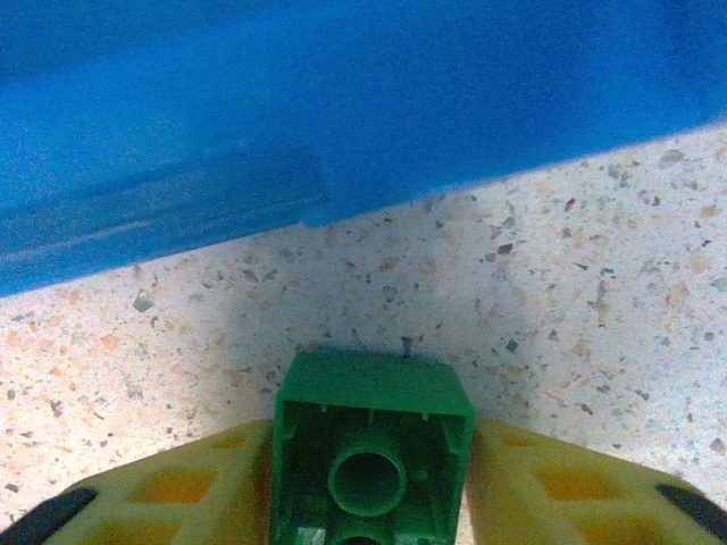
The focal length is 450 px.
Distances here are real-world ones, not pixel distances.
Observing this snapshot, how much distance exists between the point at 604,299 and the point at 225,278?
3.06 inches

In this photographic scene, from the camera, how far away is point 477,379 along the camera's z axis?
3.70 inches

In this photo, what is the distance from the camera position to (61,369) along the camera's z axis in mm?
94

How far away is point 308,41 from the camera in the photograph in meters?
0.080

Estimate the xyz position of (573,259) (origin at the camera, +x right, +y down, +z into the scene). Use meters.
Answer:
(0.042, -0.004, 0.089)

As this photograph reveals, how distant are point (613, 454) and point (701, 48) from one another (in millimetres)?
83

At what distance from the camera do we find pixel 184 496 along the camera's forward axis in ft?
0.236

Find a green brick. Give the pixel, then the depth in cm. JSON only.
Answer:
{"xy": [374, 449], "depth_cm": 7.4}

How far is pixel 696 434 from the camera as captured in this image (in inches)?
3.77

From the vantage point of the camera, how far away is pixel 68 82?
8.1cm

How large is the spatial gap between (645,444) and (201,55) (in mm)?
121

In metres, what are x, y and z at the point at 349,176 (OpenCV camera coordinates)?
(-0.003, -0.019, 0.085)

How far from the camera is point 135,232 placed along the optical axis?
0.286ft

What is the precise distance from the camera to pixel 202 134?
8.3 centimetres
